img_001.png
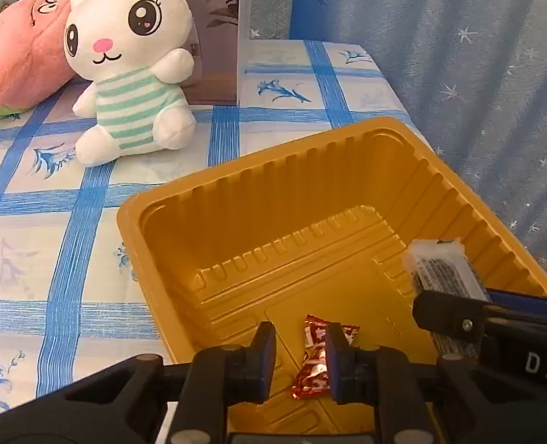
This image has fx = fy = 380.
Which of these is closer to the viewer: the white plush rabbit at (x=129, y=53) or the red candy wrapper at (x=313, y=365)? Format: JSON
{"result": "red candy wrapper"}

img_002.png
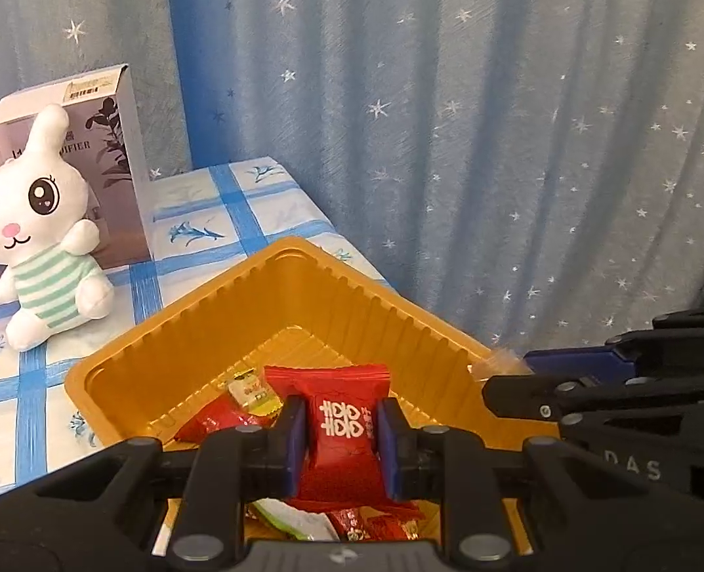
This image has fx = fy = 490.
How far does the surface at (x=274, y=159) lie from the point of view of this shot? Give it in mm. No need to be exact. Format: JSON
{"result_mm": 693}

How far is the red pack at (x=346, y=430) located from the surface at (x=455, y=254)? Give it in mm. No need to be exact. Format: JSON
{"result_mm": 703}

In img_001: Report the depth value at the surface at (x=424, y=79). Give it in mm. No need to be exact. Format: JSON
{"result_mm": 544}

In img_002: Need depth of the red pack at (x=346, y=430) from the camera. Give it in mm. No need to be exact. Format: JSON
{"result_mm": 141}

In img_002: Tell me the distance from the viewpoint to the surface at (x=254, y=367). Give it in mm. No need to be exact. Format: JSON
{"result_mm": 372}

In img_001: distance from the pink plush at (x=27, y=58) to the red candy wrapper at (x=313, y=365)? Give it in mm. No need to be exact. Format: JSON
{"result_mm": 408}

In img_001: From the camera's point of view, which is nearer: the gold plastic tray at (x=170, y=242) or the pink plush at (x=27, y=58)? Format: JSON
{"result": "gold plastic tray"}

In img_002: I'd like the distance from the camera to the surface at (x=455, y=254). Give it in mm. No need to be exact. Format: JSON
{"result_mm": 815}

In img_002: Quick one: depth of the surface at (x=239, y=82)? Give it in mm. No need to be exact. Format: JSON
{"result_mm": 620}

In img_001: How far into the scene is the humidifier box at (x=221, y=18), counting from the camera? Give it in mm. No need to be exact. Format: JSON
{"result_mm": 321}

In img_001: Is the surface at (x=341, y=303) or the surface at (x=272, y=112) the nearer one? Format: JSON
{"result": "surface at (x=341, y=303)"}

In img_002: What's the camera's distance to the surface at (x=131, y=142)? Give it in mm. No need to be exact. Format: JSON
{"result_mm": 428}

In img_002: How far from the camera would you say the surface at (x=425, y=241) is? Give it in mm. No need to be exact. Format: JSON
{"result_mm": 768}

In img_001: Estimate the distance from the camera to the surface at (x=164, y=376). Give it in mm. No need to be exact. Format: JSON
{"result_mm": 92}

